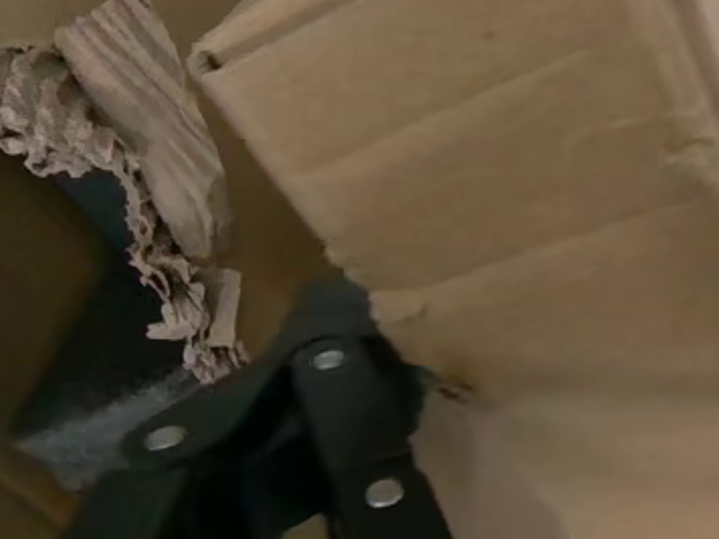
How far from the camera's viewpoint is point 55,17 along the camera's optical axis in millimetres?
185

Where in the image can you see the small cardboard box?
(566, 225)

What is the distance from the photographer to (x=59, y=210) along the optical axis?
1.716ft

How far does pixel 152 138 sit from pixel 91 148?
0.040 ft

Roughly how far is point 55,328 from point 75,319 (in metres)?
0.013

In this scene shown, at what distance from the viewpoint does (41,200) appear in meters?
0.515

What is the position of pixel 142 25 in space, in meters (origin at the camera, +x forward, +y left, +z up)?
(0.186, 0.042, 0.049)

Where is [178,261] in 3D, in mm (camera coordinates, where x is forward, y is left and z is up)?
(189, 35, 2)

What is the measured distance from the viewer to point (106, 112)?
0.182m

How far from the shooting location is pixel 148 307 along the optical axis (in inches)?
19.75

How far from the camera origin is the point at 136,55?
183 mm

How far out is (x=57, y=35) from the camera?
178 millimetres

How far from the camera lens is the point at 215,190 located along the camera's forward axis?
0.194 metres
